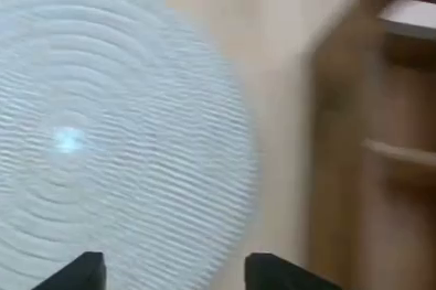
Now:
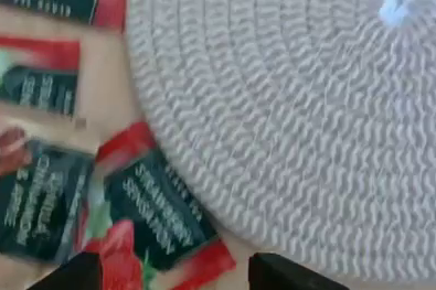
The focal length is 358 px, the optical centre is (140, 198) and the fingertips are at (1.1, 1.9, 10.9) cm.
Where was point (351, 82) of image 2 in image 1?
[39, 194]
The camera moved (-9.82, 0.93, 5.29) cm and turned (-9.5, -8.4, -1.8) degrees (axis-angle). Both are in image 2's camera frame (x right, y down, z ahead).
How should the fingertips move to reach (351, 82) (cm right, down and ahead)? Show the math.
In image 1: (39, 194)
Lens distortion: small
Corrected for the turn = (39, 194) rotated by (9.5, 8.4, 1.8) degrees = (94, 133)
Shift in x = 94 - 351 = -257 px
Pixels from centre = 94 - 140 = -46 px
Depth = (focal length × move right - pixels from centre × move ahead) / shift = (358 × (-9.82) - (-46) × 5.29) / (-257) = (-3515.56 - (-243.34)) / (-257) = -3272.22 / (-257) = 12.7 cm
Right of the camera = (x - centre x) × depth / focal length = (351 - 140) × 12.7 / 358 = 7.5 cm
Down from the camera = (y - centre y) × depth / focal length = (82 - 198) × 12.7 / 358 = -4.1 cm
Offset = (right, down, depth) - fingertips = (7.5, -4.1, 12.7) - (1.1, 1.9, 10.9) = (6.4, -6.0, 1.8) cm
If I closed now, would that point be between the fingertips? no
